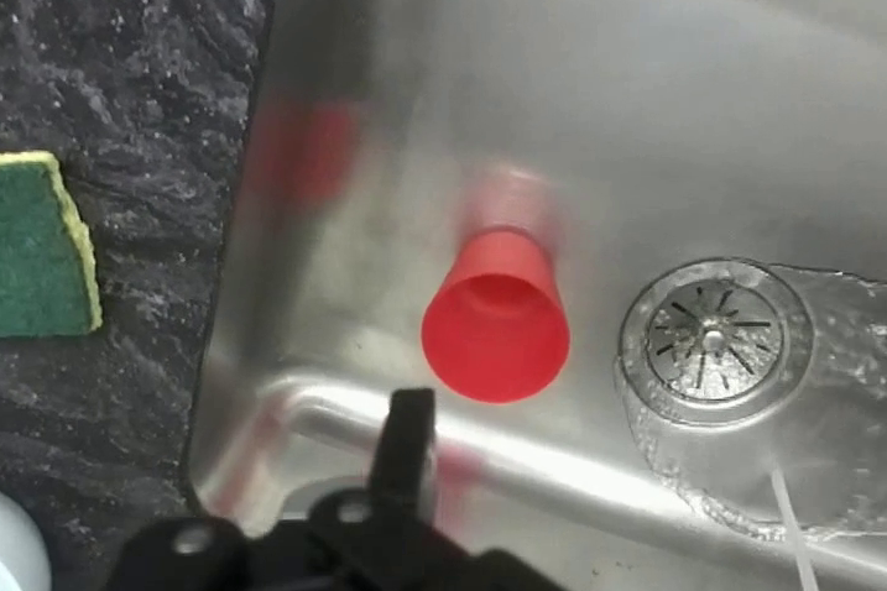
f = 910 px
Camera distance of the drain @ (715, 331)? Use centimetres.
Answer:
56.8
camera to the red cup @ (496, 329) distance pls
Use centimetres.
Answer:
46.9
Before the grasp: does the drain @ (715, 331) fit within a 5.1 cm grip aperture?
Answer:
no
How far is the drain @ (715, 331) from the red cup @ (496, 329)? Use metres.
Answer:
0.167
